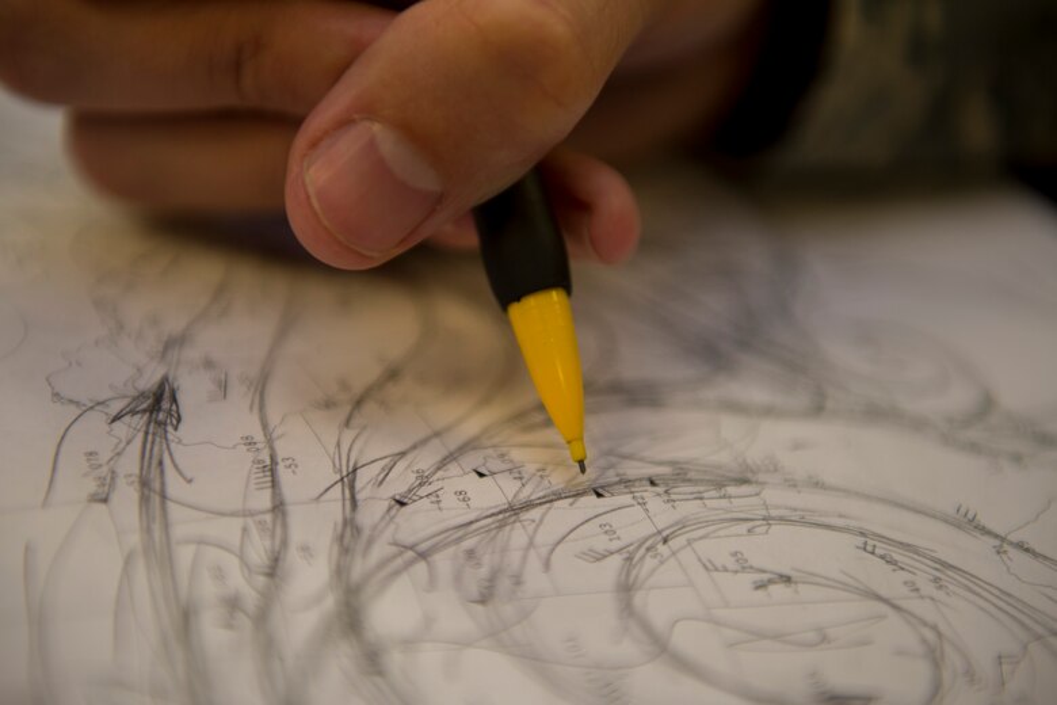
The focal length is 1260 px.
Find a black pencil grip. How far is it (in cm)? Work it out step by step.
Location: (522, 243)
Edges: (514, 185), (529, 293)
Size in the image = sqrt((529 - 514)^2 + (293 - 185)^2) = 109 px
True size: about 1.2 cm
Depth = focal length * true size / size in the image = 1260 * 1.2 / 109 = 13.9 cm
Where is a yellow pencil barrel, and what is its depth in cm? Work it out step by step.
Location: (553, 361)
Edges: (534, 293), (580, 462)
Size in the image = sqrt((580 - 534)^2 + (462 - 293)^2) = 175 px
True size: about 1.8 cm
Depth = focal length * true size / size in the image = 1260 * 1.8 / 175 = 13.0 cm
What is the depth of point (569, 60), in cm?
12.1
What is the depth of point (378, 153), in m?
0.123
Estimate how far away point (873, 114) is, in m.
0.190
